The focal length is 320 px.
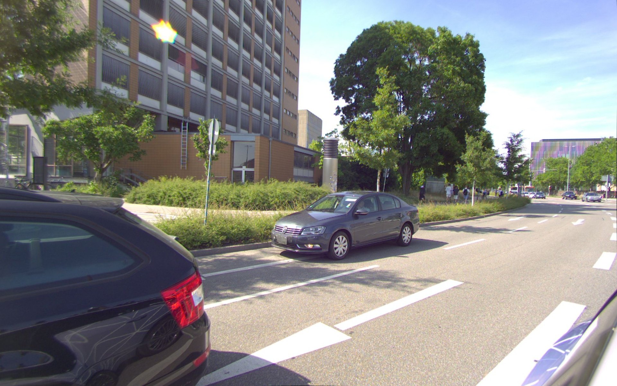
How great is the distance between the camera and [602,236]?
36.5 feet

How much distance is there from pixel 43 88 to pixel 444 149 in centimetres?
3487

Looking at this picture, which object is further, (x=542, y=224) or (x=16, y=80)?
(x=542, y=224)

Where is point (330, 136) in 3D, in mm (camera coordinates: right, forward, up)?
(2020, 24389, 3912)

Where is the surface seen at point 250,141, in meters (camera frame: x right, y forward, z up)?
(-4.25, 25.29, 3.66)

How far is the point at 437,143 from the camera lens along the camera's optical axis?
95.9ft

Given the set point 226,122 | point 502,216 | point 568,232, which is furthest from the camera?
point 226,122

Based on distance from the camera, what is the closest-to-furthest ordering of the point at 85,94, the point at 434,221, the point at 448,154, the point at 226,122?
the point at 85,94
the point at 434,221
the point at 448,154
the point at 226,122

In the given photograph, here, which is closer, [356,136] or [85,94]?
[85,94]

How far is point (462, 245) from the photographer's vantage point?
8742 mm

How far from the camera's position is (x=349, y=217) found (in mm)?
7142

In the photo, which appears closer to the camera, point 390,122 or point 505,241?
point 505,241

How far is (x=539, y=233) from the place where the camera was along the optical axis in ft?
38.5

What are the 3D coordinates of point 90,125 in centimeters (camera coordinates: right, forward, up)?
(-1505, 2240, 428)

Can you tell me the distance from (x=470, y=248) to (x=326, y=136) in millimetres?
17066

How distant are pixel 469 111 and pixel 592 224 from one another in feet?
56.6

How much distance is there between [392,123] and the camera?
1280 centimetres

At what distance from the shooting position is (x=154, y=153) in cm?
2707

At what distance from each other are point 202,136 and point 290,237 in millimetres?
14299

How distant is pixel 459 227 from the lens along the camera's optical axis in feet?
43.7

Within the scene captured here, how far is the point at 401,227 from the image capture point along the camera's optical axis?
27.6ft

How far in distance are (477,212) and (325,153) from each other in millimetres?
9847

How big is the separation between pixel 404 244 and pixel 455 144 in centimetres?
2382
